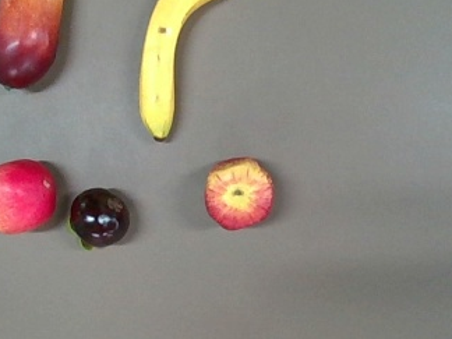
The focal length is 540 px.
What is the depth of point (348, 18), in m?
0.552
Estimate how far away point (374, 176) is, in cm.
56.7
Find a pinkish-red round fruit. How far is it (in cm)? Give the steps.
Position in the image: (14, 200)
Edge pixels: (14, 161), (14, 233)
Apparent size = 233 - 161 = 72 px
Physical size ≈ 7.2 cm
Distance from the camera = focal length × physical size / apparent size = 540 × 7.2 / 72 = 54.0 cm
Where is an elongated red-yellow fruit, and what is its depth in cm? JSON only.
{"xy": [24, 38], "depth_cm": 52.2}
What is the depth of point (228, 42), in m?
0.562
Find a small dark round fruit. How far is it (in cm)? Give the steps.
Position in the image: (98, 214)
Edge pixels: (70, 218), (129, 218)
Apparent size = 129 - 70 = 59 px
Physical size ≈ 5.8 cm
Distance from the camera = focal length × physical size / apparent size = 540 × 5.8 / 59 = 53.1 cm
